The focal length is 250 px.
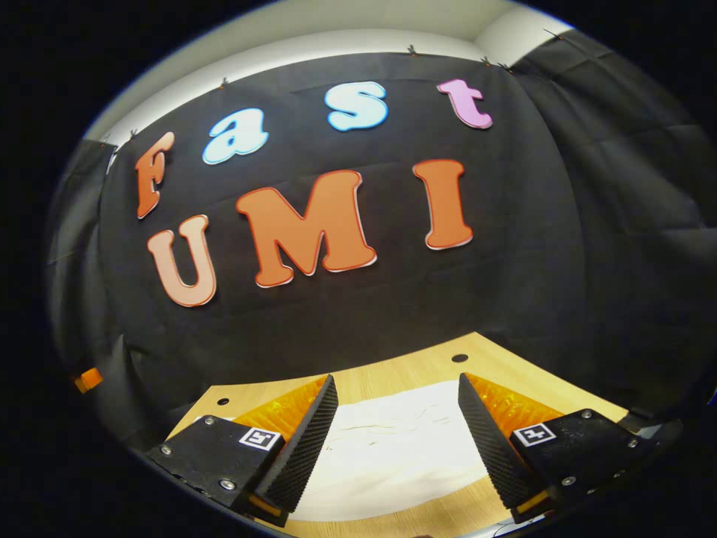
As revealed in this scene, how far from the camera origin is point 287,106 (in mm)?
483

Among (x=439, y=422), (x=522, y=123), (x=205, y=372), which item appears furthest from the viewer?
(x=205, y=372)

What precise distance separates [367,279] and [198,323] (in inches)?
22.55

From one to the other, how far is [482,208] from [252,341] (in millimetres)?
874

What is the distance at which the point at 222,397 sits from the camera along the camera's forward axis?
67.2cm

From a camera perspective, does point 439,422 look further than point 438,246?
No

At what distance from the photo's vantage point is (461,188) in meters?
0.629

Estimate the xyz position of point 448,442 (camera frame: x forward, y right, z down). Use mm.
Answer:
(329, 161, 392)

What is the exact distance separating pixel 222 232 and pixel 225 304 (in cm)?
24.2

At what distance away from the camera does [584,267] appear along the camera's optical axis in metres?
0.546

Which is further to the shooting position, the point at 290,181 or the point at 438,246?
the point at 438,246

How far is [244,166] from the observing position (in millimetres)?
525

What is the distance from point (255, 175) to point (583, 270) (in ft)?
3.525

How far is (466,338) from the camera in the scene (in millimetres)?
802

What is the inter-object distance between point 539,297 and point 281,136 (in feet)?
3.351

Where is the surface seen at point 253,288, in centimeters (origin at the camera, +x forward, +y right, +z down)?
(63.6, -30.1, 5.9)

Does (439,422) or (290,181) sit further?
(290,181)

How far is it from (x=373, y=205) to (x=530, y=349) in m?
0.858

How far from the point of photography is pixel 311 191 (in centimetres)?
57.2

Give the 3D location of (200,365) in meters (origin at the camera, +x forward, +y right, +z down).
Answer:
(0.657, -0.585, 0.379)

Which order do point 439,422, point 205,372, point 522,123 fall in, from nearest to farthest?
point 439,422
point 522,123
point 205,372

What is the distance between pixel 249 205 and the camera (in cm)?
55.8

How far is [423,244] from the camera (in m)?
0.670
